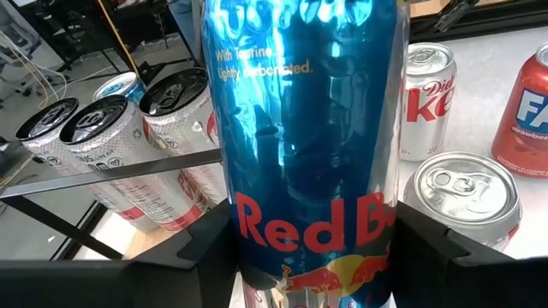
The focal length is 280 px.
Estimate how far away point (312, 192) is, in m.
0.064
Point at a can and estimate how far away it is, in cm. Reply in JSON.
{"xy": [299, 128], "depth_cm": 6.1}
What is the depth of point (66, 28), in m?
2.177
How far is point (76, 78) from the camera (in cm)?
373.7
